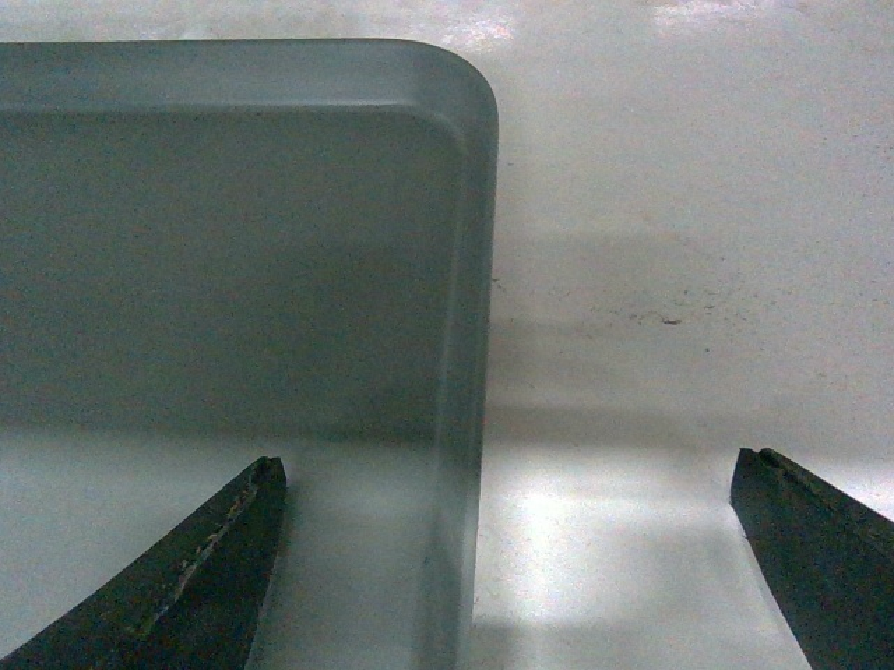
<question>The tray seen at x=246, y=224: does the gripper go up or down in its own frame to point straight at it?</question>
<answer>up</answer>
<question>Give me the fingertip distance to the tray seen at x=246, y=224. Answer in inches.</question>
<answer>3.6in</answer>
